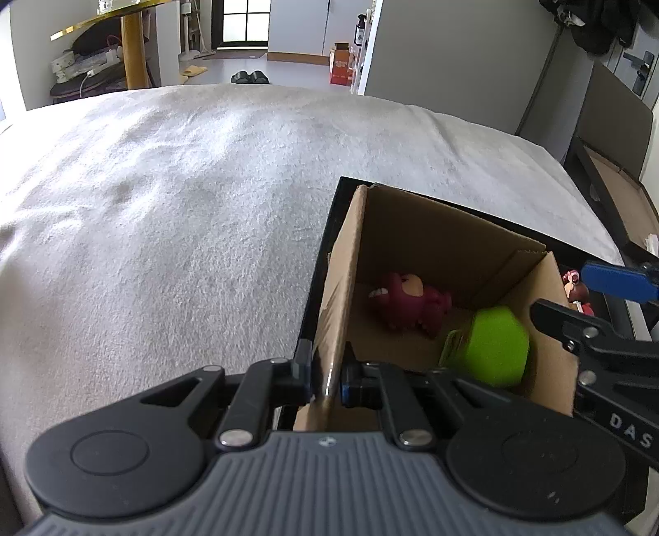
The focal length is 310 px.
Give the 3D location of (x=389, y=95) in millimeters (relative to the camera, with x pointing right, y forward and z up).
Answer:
(329, 1354, 917)

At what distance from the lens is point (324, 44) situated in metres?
2.033

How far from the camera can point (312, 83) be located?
1.828 m

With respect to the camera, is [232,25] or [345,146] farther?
[232,25]

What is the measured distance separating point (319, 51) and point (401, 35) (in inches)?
52.12

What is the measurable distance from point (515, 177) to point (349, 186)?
0.361 metres

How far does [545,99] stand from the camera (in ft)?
3.611

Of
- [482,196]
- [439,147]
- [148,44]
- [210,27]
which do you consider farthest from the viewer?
[210,27]

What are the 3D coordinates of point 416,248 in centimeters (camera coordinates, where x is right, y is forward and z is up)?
(6.2, 20.4, 1.8)

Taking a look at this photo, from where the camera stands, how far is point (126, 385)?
0.180 meters

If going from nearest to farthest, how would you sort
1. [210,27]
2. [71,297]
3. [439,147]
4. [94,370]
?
[94,370] → [71,297] → [439,147] → [210,27]

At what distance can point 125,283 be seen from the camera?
9.08 inches

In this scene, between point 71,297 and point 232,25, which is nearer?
point 71,297

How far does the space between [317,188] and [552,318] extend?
0.287 m

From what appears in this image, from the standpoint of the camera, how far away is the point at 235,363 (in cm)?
20.6

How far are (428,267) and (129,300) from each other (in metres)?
0.242

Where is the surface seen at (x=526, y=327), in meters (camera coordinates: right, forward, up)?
(0.144, 0.182, -0.037)

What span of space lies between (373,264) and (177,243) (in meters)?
0.182

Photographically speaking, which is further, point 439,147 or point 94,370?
point 439,147

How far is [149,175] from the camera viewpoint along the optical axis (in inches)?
13.18

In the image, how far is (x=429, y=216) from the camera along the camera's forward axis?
0.181m

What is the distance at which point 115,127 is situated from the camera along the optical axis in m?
0.429

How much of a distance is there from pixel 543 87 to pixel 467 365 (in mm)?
1765
